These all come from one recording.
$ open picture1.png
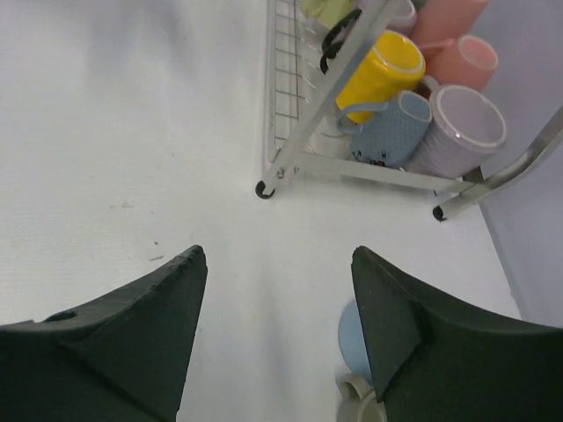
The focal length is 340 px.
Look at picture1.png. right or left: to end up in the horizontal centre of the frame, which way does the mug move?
left
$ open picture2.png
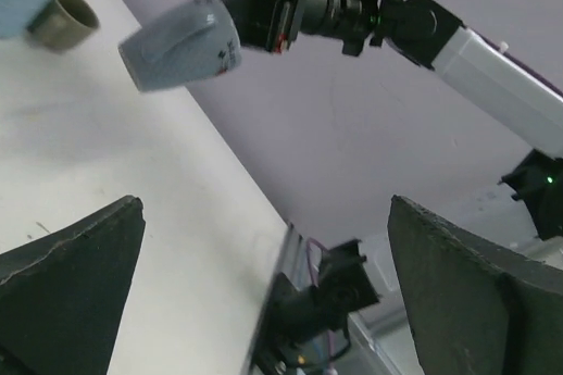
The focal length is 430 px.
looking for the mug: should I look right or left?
left
